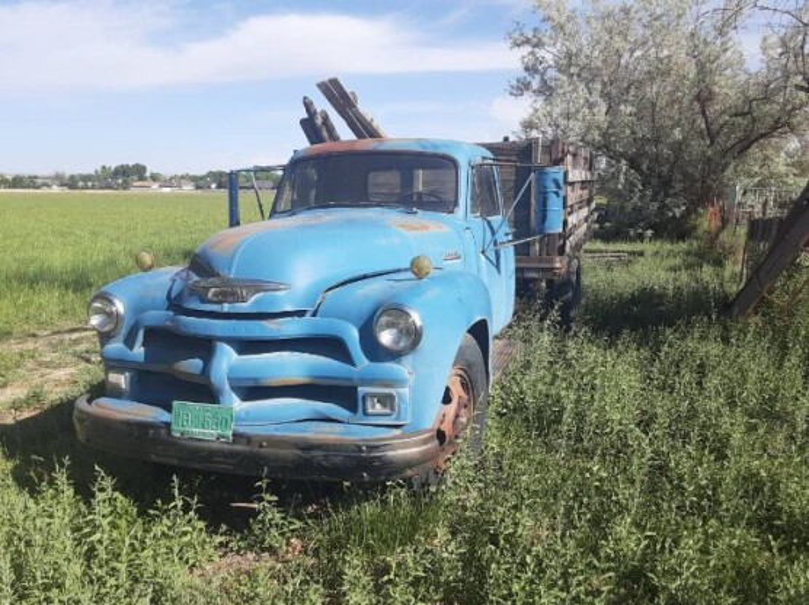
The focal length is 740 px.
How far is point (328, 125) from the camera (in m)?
7.500
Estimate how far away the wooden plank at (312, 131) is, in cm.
758.2
